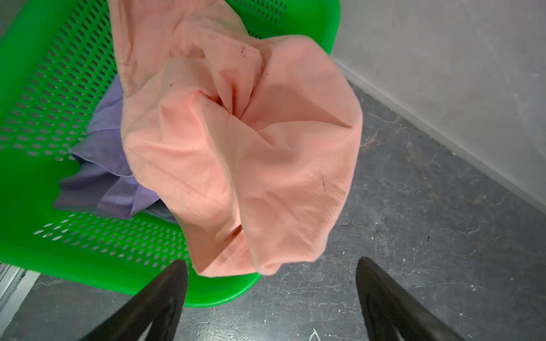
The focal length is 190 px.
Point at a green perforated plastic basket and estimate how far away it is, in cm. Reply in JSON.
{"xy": [57, 65], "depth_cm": 18.2}
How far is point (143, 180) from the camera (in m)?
0.197
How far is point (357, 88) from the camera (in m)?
0.343
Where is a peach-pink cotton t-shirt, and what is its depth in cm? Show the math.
Pixel: (207, 90)
Edge pixels: (123, 143), (361, 120)
Apparent size = √((361 - 123)² + (143 - 120)²) = 239 px
Actual size ≈ 23.4 cm
Distance = focal length · actual size / apparent size = 190 · 23.4 / 239 = 18.6 cm
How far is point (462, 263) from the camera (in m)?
0.356
